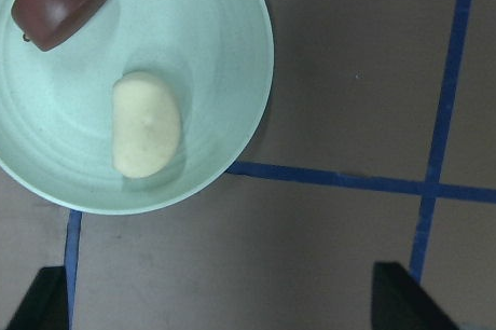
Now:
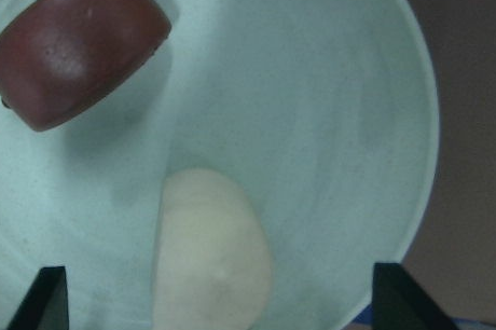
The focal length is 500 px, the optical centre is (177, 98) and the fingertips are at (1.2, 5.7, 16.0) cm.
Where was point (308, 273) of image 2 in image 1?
[214, 136]
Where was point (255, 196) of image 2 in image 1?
[178, 91]
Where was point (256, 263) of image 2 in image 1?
[169, 116]
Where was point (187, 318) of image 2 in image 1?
[131, 150]
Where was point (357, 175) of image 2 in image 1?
[238, 72]
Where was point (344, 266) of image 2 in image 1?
[234, 130]
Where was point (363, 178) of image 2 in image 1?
[241, 74]
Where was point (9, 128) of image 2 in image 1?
[28, 58]
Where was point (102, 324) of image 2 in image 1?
[90, 180]
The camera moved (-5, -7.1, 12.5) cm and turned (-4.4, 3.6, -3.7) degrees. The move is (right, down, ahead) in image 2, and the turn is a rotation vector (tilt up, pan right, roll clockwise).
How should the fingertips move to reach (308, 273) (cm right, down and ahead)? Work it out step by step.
Match in image 1: (214, 136)
Lens distortion: small
With the camera's turn undone = (214, 136) rotated by (4.4, -3.6, 3.7) degrees = (181, 99)
Shift in y = 99 − 273 = -174 px
Pixels from centre = 99 − 98 = 1 px
Depth = (focal length × move down − pixels from centre × move ahead) ÷ shift = (500 × (-7.1) − 1 × 12.5) ÷ (-174) = (-3550 − 12.5) ÷ (-174) = -3562.5 ÷ (-174) = 20.5 cm
Right of the camera = (x − centre x) × depth ÷ focal length = (308 − 177) × 20.5 ÷ 500 = 5.4 cm
Down from the camera = (y − centre y) × depth ÷ focal length = (273 − 98) × 20.5 ÷ 500 = 7.2 cm
From the fingertips = (right, down, depth) − fingertips = (5.4, 7.2, 20.5) − (1.2, 5.7, 16.0) = (4.2, 1.5, 4.5) cm
If I closed now, would that point be between the fingertips? no
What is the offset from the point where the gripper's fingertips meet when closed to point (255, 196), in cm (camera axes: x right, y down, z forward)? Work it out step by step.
Match in image 1: (178, 91)
Lens distortion: small
With the camera's turn undone = (178, 91) rotated by (4.4, -3.6, 3.7) degrees = (148, 52)
Shift in y = 52 − 196 = -144 px
Pixels from centre = 52 − 98 = -46 px
Depth = (focal length × move down − pixels from centre × move ahead) ÷ shift = (500 × (-7.1) − (-46) × 12.5) ÷ (-144) = (-3550 − (-575)) ÷ (-144) = -2975 ÷ (-144) = 20.7 cm
Right of the camera = (x − centre x) × depth ÷ focal length = (255 − 177) × 20.7 ÷ 500 = 3.2 cm
Down from the camera = (y − centre y) × depth ÷ focal length = (196 − 98) × 20.7 ÷ 500 = 4.1 cm
From the fingertips = (right, down, depth) − fingertips = (3.2, 4.1, 20.7) − (1.2, 5.7, 16.0) = (2.0, -1.6, 4.7) cm
If I closed now, would that point be between the fingertips? no
